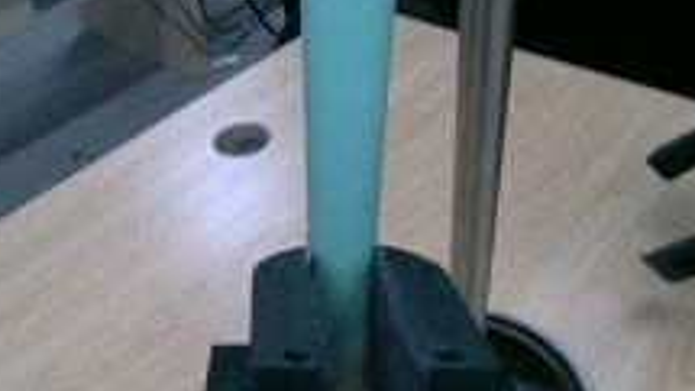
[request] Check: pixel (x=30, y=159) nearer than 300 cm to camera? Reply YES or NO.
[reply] YES
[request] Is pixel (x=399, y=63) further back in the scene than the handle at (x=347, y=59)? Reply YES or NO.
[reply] YES
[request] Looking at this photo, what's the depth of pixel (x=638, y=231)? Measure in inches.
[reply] Maybe 19.3 in.
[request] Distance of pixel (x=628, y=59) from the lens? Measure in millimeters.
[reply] Looks like 1273 mm.
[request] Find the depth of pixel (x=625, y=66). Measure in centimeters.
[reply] 128.4 cm.
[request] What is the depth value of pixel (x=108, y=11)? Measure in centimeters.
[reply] I'd estimate 206.4 cm.
